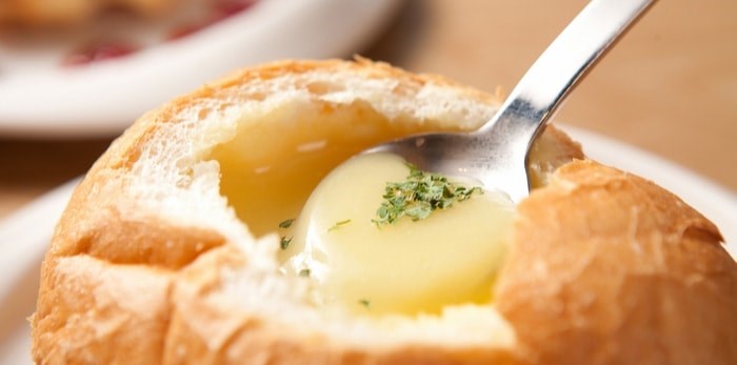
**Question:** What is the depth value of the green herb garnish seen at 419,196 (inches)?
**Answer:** 8.6 in

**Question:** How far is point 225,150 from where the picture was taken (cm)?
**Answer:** 23.3 cm

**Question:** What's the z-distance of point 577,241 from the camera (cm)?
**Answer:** 19.8 cm

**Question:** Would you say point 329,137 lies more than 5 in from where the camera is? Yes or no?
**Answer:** Yes

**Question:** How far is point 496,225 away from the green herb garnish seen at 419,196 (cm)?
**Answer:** 1.5 cm

